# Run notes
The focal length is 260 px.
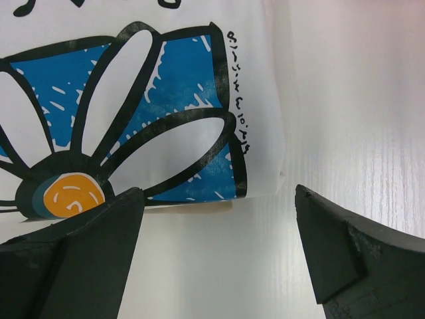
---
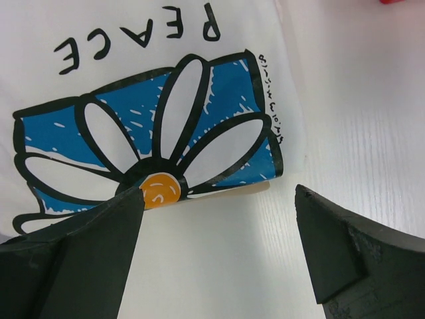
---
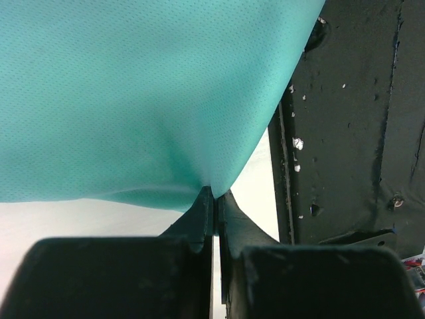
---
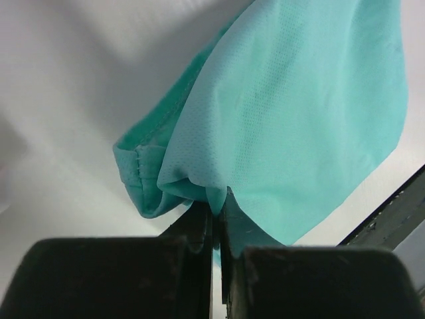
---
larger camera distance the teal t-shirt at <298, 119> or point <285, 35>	The teal t-shirt at <298, 119>
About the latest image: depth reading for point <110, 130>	6 inches
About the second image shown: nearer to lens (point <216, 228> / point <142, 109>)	Point <142, 109>
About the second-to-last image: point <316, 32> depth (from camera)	5 inches
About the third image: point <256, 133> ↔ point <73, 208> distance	5 inches
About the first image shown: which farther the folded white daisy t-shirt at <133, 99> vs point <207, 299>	Point <207, 299>
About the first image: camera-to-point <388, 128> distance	8 inches
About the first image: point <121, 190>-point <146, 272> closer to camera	Point <121, 190>
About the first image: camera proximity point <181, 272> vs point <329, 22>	Point <329, 22>
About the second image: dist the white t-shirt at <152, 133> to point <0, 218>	6 inches
